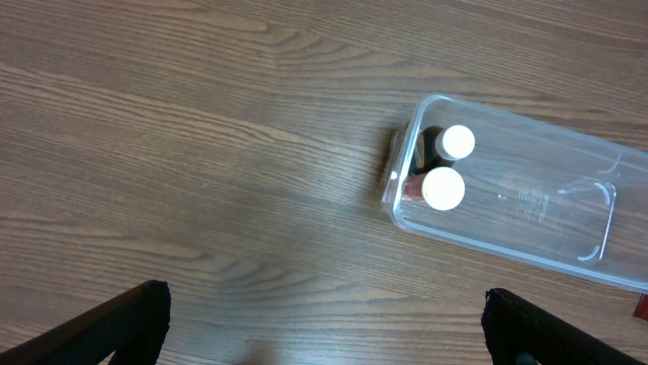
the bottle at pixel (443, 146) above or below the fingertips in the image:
Above.
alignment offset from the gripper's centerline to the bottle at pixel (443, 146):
Right: 4.1 in / down: 1.0 in.
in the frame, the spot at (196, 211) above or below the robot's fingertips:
Above.
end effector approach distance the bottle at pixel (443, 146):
8.1 in.
